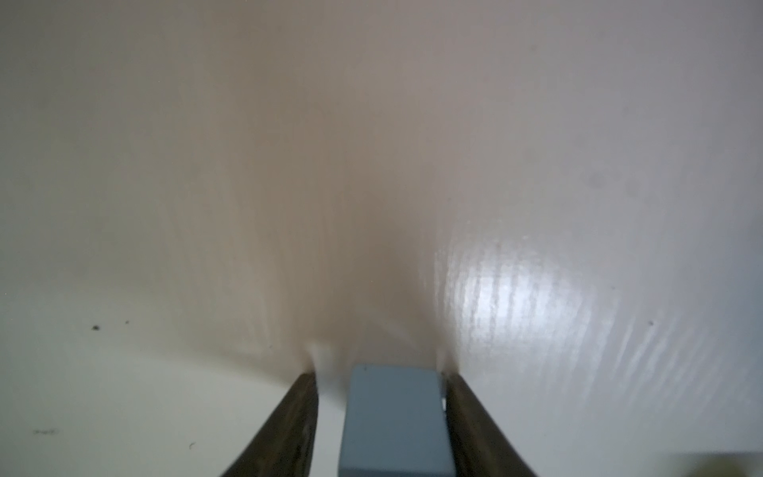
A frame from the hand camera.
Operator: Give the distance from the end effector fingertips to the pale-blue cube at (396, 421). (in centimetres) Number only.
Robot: 2.0
